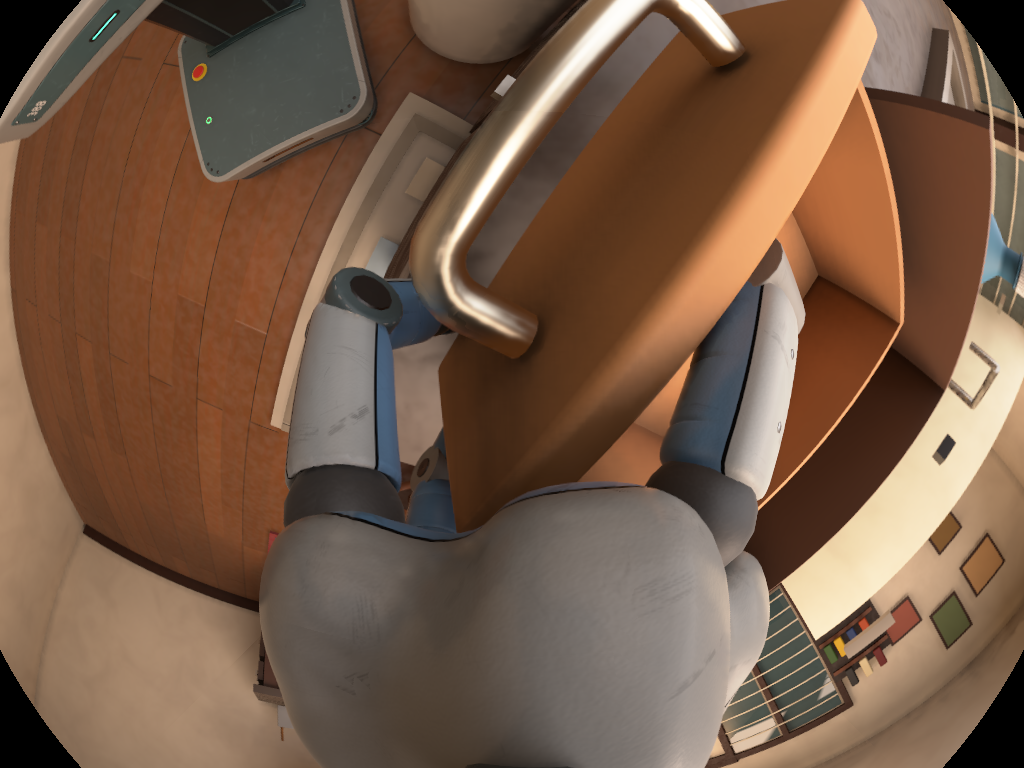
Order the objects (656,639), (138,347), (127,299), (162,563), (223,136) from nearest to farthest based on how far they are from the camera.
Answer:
(656,639) → (223,136) → (127,299) → (138,347) → (162,563)

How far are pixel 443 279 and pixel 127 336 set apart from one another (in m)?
1.74

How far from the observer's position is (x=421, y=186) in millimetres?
862

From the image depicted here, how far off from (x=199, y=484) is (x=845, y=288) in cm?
228.0

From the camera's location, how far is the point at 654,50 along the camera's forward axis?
105 millimetres

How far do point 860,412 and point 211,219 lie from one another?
1458 mm

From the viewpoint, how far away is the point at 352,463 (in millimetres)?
52

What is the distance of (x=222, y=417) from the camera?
1124mm

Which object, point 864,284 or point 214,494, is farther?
point 214,494

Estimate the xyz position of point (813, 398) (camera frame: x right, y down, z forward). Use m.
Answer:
(0.162, 0.008, 0.138)

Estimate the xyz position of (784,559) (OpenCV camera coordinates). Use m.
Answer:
(0.208, 0.134, 0.184)

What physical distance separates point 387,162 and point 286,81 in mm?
388

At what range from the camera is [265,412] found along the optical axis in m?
1.17

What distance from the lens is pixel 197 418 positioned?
108.9cm

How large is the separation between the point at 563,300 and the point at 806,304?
7.28 inches

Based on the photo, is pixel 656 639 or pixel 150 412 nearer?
pixel 656 639

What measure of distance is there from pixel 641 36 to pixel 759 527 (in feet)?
1.10

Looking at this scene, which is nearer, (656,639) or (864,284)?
(656,639)

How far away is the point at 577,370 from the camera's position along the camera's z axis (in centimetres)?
6.4

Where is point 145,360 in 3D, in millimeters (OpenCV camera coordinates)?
(-1537, -99, 872)

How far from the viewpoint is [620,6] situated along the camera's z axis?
3.7cm

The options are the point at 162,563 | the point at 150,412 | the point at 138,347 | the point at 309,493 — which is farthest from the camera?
the point at 162,563

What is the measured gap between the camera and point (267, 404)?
1153 mm
